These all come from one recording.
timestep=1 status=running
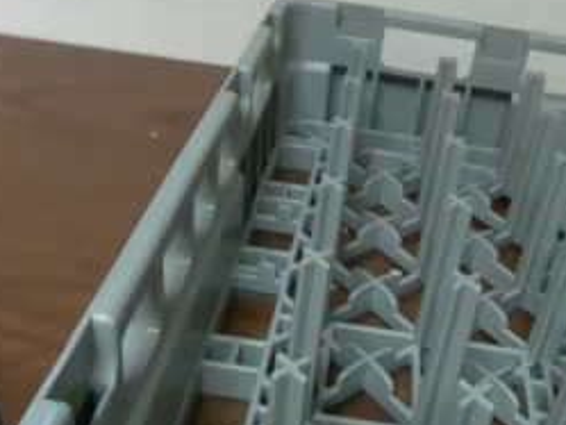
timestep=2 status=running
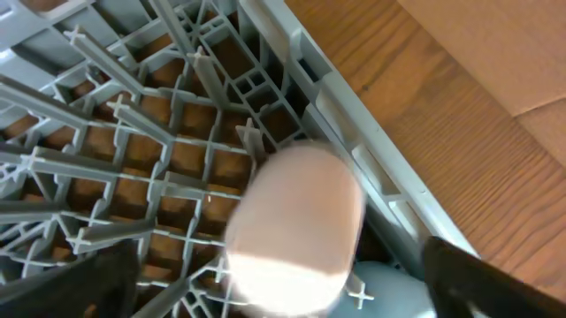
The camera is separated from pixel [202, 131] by 0.247 m.
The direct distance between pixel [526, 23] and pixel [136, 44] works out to 0.295 m.
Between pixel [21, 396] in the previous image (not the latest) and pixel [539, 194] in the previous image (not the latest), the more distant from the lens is pixel [539, 194] in the previous image (not the latest).
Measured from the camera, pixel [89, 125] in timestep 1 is 0.515 m away.
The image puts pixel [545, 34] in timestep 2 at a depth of 0.189 m.
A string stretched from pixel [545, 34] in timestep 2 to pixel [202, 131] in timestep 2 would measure 0.257 m.
